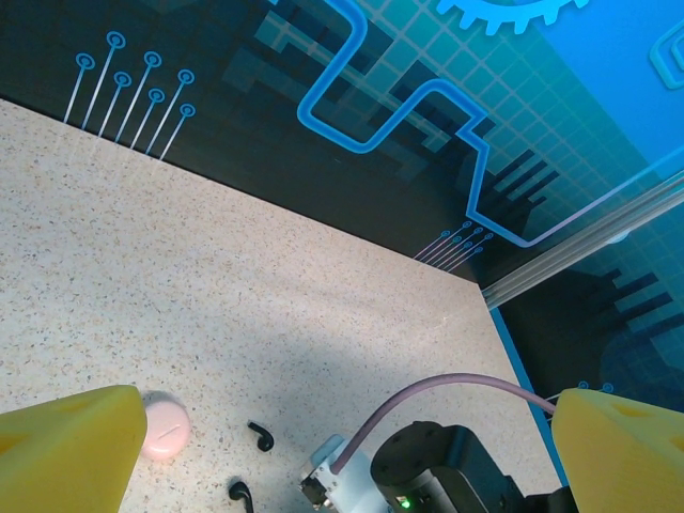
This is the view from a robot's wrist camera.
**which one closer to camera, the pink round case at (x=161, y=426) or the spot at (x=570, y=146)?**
the pink round case at (x=161, y=426)

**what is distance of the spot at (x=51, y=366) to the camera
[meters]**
approx. 0.339 m

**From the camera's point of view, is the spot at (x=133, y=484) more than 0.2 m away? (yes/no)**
yes

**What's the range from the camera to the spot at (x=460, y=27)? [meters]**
approx. 0.479 m

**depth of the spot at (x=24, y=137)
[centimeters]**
approx. 43.7 cm

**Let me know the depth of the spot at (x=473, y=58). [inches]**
approx. 20.2 in

